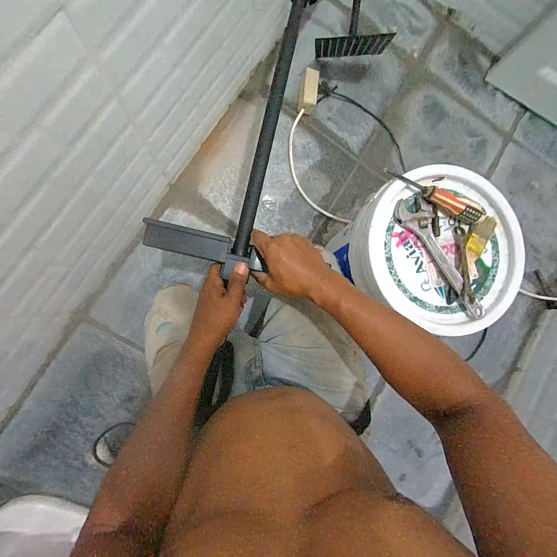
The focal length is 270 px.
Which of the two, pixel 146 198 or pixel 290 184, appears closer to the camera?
pixel 146 198

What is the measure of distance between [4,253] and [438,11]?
51.75 inches

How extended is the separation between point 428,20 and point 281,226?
83.4 cm

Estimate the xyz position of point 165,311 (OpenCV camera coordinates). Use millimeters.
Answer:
(-233, 67, 555)

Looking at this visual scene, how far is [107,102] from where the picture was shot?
1.313 ft

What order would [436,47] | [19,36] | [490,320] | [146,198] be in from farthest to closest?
[436,47] > [146,198] > [490,320] > [19,36]

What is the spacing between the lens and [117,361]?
67.6 centimetres

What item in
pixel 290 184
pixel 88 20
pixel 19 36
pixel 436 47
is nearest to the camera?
pixel 19 36

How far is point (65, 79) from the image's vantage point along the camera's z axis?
32.7 cm

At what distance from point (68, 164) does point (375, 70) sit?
35.36 inches

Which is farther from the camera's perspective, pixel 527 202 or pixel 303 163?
pixel 527 202

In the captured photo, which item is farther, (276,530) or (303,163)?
(303,163)

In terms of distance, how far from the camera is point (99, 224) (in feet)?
1.788

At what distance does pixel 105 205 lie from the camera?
20.72 inches

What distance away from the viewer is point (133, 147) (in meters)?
0.509

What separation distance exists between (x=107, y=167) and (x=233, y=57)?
1.342 feet

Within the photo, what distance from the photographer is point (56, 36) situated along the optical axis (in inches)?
11.64

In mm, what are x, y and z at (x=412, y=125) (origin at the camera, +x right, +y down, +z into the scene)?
(426, -487, 859)

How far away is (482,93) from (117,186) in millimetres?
1119

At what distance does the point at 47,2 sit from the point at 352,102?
2.469 ft

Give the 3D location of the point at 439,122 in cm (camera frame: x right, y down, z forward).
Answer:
(51.2, -49.7, 85.8)

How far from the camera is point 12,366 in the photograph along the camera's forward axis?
543 millimetres

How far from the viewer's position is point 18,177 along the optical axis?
342 mm
